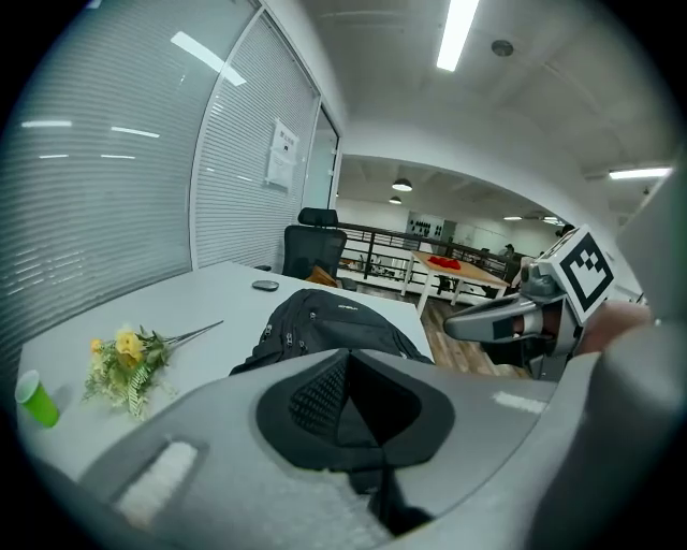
From the camera's point of view, is the spot at pixel column 215, row 172 or the spot at pixel column 283, row 334 farther away?
The spot at pixel column 215, row 172 is further away.

Estimate, in the real 3D scene, the distance from the spot at pixel column 281, row 215 to the backpack located at column 321, row 319.
That's roughly 119.7 cm.

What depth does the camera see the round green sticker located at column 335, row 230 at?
I don't see a round green sticker.

